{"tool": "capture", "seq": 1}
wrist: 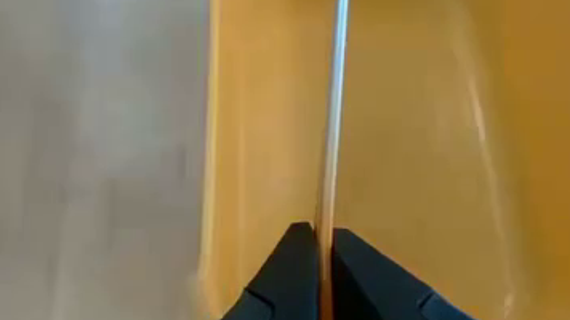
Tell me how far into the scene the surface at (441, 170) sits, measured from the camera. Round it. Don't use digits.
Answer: Twenty-two centimetres
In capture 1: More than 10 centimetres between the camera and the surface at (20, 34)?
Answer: Yep
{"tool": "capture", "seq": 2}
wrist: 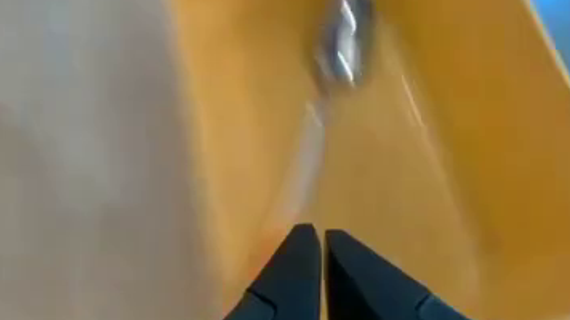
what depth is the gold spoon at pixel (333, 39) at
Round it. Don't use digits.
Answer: Twenty-six centimetres
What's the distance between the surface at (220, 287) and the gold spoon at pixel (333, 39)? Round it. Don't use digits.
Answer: Thirteen centimetres
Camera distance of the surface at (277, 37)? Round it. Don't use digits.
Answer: Twenty-seven centimetres
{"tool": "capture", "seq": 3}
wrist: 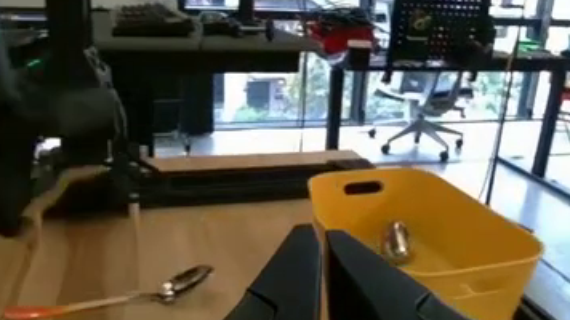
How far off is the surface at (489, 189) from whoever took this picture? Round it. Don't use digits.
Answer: Two hundred eighty centimetres
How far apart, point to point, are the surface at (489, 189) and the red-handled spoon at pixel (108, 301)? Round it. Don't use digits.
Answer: Two hundred sixty-seven centimetres
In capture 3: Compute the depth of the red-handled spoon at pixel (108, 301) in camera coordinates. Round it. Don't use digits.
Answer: Forty-four centimetres
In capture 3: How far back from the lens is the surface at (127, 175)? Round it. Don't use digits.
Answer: Sixty-four centimetres
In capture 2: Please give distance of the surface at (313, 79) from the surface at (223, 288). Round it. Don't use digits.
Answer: Twelve centimetres
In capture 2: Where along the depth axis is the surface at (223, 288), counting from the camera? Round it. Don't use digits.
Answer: Twenty-one centimetres
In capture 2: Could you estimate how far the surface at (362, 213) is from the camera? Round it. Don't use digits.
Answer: Twenty-four centimetres
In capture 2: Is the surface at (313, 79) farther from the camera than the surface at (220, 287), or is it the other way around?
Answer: The surface at (313, 79)
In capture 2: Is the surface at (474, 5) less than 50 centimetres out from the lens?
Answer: Yep
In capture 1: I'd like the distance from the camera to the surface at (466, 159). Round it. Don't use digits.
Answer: Twenty-two centimetres
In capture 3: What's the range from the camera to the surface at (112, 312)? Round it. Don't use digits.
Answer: Forty-three centimetres
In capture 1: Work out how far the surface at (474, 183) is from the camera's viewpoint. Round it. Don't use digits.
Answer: Twenty-two centimetres
